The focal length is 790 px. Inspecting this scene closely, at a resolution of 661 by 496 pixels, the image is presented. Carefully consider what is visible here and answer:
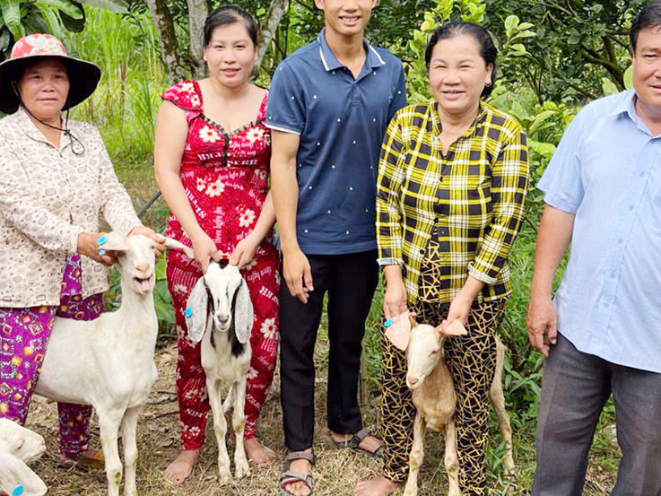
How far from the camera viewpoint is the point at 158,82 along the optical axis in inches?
348

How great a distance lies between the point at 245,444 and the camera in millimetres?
3800

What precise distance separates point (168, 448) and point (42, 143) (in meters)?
1.70

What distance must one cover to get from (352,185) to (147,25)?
5.77 metres

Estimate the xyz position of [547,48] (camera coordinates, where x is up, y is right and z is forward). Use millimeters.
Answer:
(1263, 1372, 5046)

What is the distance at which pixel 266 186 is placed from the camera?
3.57 metres

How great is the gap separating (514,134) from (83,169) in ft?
5.61

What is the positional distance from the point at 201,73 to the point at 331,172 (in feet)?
6.71

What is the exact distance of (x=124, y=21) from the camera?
27.4ft

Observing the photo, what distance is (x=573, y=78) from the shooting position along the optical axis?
5.31 metres

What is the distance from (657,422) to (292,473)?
158 cm

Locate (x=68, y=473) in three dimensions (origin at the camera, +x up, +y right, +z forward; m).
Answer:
(-1.04, -1.21, 3.65)

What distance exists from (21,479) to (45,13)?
73.2 inches

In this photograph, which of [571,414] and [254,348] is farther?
[254,348]

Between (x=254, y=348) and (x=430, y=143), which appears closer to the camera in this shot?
(x=430, y=143)

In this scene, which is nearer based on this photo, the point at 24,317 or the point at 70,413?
the point at 24,317

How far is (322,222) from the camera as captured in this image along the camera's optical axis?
11.0 feet

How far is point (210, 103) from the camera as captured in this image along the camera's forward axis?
11.0 ft

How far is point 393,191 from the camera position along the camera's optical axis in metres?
3.14

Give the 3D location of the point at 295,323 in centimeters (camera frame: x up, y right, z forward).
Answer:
(-33, -16, 351)

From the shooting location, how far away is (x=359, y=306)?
358cm
